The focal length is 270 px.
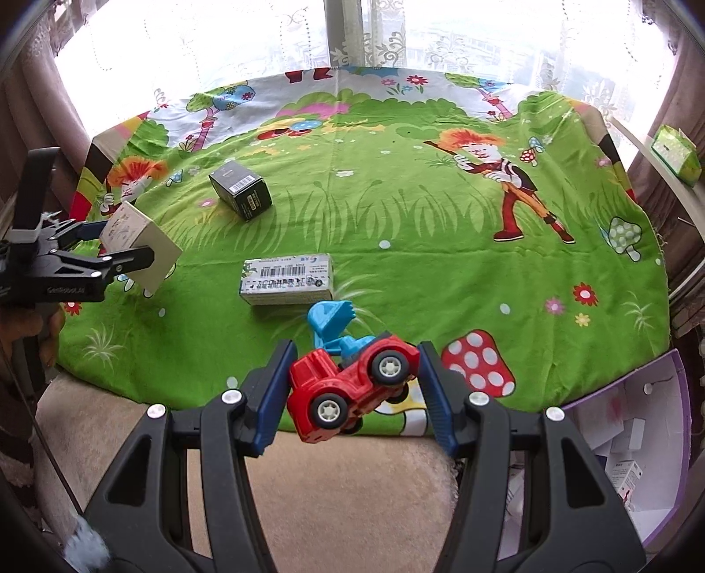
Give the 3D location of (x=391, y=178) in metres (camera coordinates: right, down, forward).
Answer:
(0.042, -0.113, 0.309)

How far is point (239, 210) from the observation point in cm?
26.6

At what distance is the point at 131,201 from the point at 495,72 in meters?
0.793

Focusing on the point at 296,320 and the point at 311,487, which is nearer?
the point at 311,487

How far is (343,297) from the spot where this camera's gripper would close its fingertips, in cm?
9.3

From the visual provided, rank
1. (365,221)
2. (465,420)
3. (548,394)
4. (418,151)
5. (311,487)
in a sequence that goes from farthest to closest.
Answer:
(418,151) → (365,221) → (548,394) → (311,487) → (465,420)

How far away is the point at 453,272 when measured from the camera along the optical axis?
0.228 metres

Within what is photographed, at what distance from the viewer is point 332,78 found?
18.35 inches

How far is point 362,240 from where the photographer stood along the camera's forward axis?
25.3cm

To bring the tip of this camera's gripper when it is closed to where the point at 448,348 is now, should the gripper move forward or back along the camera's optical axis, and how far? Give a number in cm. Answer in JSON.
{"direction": "forward", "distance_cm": 6.0}

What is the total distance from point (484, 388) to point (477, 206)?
193 mm

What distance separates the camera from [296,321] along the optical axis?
0.690ft

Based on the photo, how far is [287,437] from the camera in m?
0.153

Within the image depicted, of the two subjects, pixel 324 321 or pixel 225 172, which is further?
pixel 225 172

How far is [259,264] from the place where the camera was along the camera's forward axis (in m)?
0.211

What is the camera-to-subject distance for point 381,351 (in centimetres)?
9.1

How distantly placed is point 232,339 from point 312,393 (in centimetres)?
14.7

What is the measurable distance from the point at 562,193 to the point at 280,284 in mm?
361

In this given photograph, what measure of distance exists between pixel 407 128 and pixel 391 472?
0.448 m

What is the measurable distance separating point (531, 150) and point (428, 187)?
0.711ft

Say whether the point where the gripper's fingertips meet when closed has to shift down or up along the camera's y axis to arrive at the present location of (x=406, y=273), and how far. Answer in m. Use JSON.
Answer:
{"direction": "up", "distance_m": 0.037}

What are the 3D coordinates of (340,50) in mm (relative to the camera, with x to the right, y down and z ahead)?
(-35, -483, 440)

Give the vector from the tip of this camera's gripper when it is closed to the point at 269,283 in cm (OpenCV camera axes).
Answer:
(-6.8, -2.9, 7.2)

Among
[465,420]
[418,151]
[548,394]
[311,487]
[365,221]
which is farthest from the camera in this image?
[418,151]

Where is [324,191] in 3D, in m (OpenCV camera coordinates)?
(-0.036, -0.094, 0.298)

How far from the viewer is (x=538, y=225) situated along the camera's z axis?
0.257 meters

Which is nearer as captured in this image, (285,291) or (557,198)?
(285,291)
